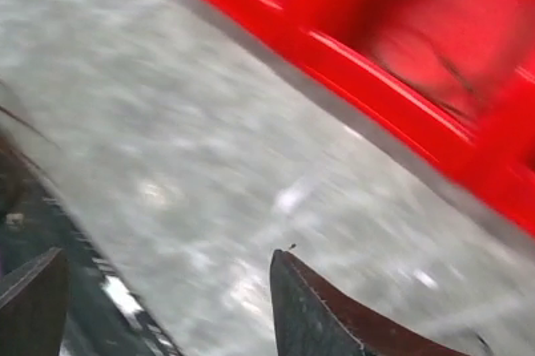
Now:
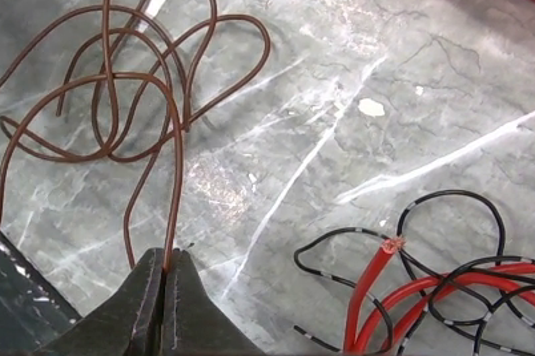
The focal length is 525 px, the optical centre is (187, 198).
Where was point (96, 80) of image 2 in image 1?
hidden
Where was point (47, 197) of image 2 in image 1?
[201, 310]
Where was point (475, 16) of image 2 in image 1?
[490, 229]
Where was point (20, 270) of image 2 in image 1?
out of view
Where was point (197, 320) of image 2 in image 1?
on the gripper
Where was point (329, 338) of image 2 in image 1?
out of view
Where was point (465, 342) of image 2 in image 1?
out of view
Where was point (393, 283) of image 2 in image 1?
out of view
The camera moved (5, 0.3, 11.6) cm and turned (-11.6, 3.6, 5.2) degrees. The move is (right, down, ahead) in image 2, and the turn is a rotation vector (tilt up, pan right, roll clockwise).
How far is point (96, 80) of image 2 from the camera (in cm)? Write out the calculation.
Match in image 1: hidden, so can't triangulate
Estimated depth ≈ 20.3 cm
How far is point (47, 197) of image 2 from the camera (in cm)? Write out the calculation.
Match in image 1: (201, 310)
Lens distortion: small
Without the rotation = (201, 310) rotated by (11.6, -3.6, -5.2) degrees = (173, 202)
Disparity in x = 173 - 47 = 126 px
Pixels from centre = 173 - 187 = -14 px
Depth = (focal length * move right - pixels from centre * move ahead) / disparity = (525 * 5 - (-14) * 11.6) / 126 = (2625 - (-162.4)) / 126 = 2787.4 / 126 = 22.1 cm
